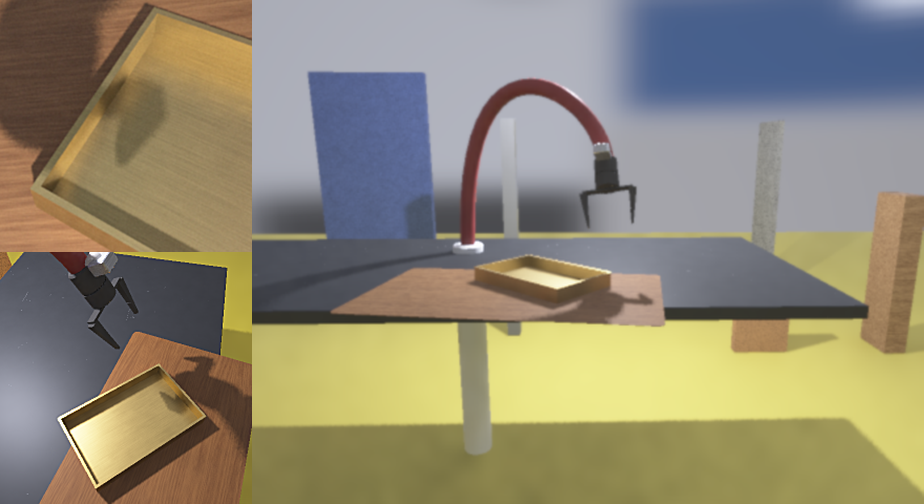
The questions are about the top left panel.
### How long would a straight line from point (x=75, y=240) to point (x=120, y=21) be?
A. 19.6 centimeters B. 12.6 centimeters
A.

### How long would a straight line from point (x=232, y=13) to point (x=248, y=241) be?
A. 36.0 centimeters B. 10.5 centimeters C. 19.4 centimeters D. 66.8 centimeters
C.

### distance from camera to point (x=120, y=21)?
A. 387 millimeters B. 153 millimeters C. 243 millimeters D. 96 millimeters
A.

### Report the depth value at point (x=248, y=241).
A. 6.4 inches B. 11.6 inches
B.

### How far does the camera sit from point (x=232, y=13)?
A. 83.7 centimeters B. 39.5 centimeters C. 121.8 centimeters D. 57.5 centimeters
B.

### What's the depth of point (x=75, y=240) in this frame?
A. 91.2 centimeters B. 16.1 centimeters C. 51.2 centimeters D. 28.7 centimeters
D.

